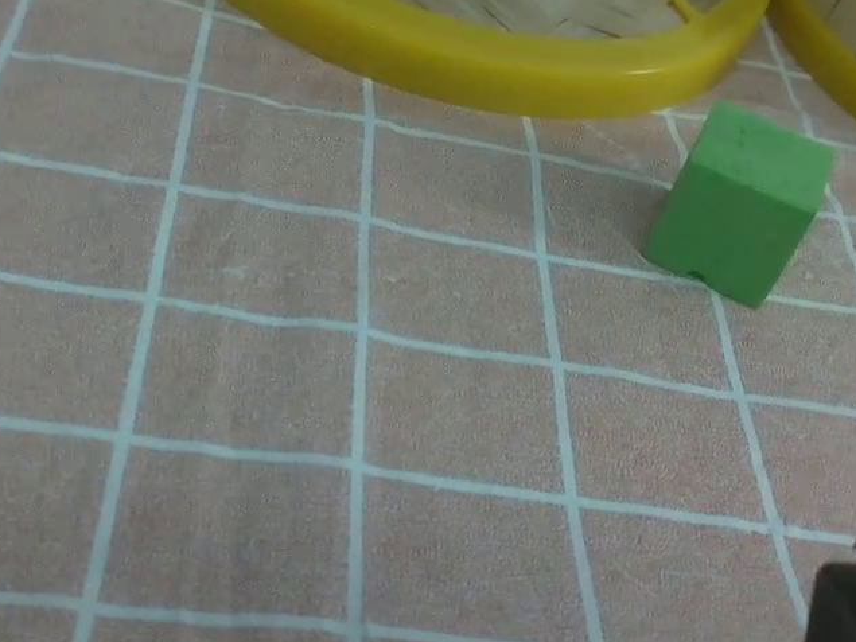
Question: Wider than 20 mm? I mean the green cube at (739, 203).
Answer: Yep.

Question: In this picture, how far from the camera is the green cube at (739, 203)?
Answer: I'd say 312 mm.

